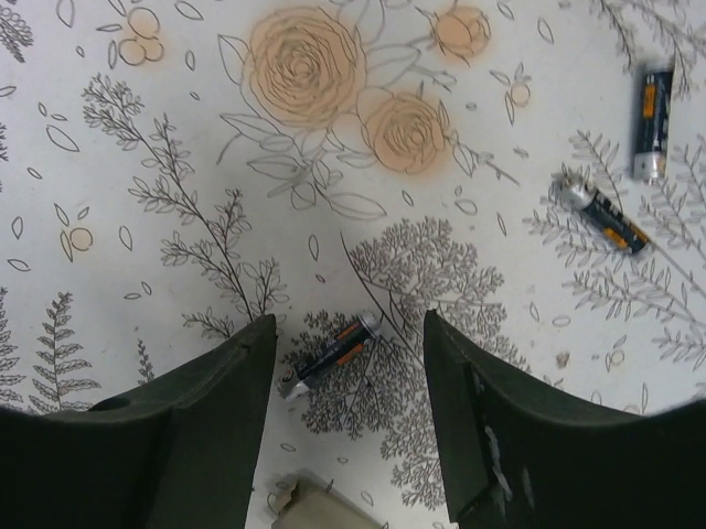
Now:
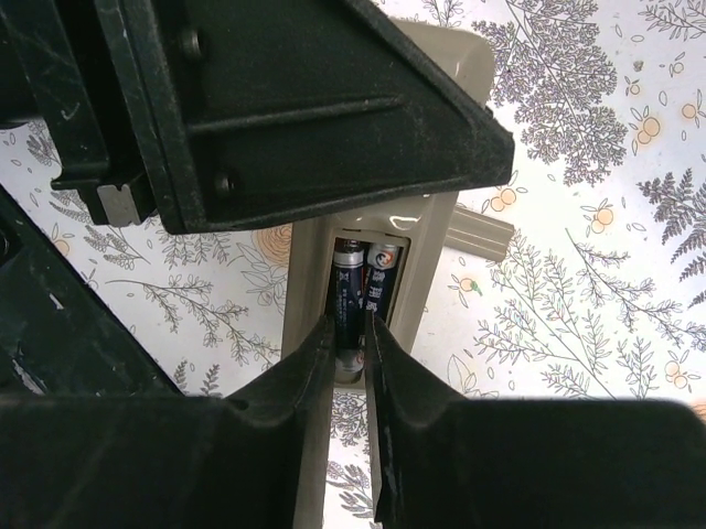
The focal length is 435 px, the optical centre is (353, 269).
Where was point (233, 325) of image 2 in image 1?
out of view
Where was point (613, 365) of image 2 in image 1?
out of view
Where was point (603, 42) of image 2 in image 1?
[513, 330]
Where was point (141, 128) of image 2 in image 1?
moved
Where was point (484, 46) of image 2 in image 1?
out of view
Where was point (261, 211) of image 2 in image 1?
moved
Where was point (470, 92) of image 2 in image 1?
moved
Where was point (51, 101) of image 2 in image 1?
moved
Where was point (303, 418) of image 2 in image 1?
on the gripper
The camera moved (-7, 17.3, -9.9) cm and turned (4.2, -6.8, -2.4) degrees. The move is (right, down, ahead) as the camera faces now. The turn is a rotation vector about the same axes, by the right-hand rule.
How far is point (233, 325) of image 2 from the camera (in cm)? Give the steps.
In image 1: out of view, so can't triangulate
Depth by eye ≈ 26.4 cm
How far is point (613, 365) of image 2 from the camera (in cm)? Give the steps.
In image 1: out of view, so can't triangulate
Depth by eye ≈ 26.7 cm
